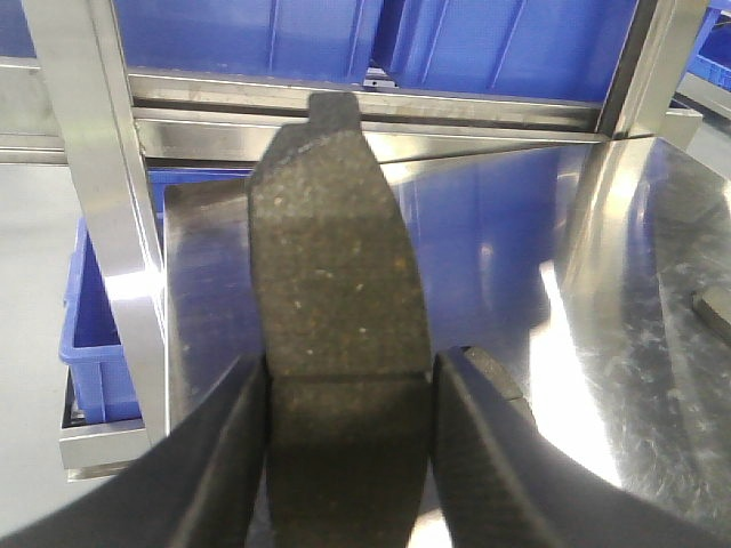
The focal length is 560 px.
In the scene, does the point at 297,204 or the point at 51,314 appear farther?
the point at 51,314

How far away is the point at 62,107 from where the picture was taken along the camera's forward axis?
0.498 m

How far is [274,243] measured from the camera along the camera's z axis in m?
0.107

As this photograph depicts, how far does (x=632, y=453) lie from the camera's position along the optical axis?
342 mm

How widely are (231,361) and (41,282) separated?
60.82 inches

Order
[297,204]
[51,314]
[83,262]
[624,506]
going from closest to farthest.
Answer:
1. [624,506]
2. [297,204]
3. [83,262]
4. [51,314]

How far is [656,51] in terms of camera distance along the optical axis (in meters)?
0.656

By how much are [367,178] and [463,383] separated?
1.64 inches

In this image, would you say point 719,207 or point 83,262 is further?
point 83,262

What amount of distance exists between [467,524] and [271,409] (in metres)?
0.042

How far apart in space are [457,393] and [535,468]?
28 millimetres

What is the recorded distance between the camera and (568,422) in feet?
1.173

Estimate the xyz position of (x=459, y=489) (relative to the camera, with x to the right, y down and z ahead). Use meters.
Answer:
(0.018, 0.041, 0.096)

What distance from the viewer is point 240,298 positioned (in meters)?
0.435

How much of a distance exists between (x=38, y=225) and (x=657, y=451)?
202.2 cm

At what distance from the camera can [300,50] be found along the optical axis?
2.215 feet

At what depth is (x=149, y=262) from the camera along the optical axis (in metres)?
0.618

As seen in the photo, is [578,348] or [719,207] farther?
[719,207]

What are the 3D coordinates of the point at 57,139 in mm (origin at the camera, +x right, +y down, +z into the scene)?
(-288, -108, 557)

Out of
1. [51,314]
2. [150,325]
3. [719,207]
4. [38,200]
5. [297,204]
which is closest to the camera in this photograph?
[297,204]

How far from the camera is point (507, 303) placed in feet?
1.473

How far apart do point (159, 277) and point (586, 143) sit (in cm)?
53.9

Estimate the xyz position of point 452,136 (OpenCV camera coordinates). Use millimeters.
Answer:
(118, -131, 654)
